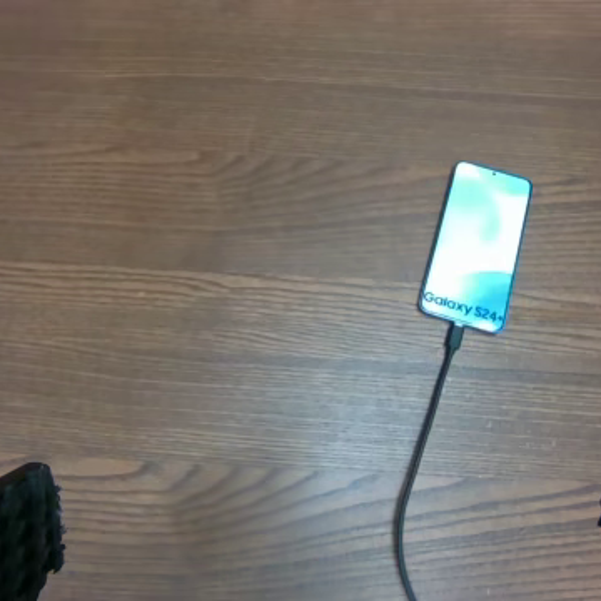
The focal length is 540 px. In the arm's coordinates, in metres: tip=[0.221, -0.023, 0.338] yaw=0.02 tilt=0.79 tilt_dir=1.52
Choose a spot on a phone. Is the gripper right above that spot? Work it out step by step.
Phone: at (464, 294)
Where the gripper would land: (286, 489)
Gap right in the picture ≈ 0.151 m
Gap up in the picture ≈ 0.163 m
Picture right, in the arm's axes = (cos(yaw), sin(yaw)) = (cos(0.02), sin(0.02)) = (1.000, 0.020)
Picture up, in the arm's axes = (-sin(yaw), cos(yaw)) = (-0.020, 1.000)
Move = gap right × picture right + gap up × picture up = 0.151 × (1.000, 0.020) + 0.163 × (-0.020, 1.000) = (0.148, 0.166) m
New position = tip + move = (0.221, -0.023) + (0.148, 0.166) = (0.369, 0.143) m
Length of the move = √(0.148² + 0.166²) = 0.222 m
Lined up (within 0.02 m)? 0.222 ≥ 0.02, so no
